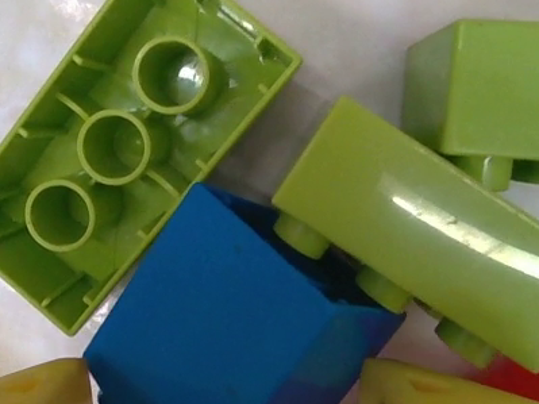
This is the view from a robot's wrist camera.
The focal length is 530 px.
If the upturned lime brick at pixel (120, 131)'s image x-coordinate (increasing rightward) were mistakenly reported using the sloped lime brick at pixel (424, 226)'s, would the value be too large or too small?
Too large.
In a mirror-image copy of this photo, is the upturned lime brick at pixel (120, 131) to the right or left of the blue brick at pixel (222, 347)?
Right.
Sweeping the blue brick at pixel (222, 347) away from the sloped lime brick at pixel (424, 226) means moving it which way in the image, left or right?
Left.
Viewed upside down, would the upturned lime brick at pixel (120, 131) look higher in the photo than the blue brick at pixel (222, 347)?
No.
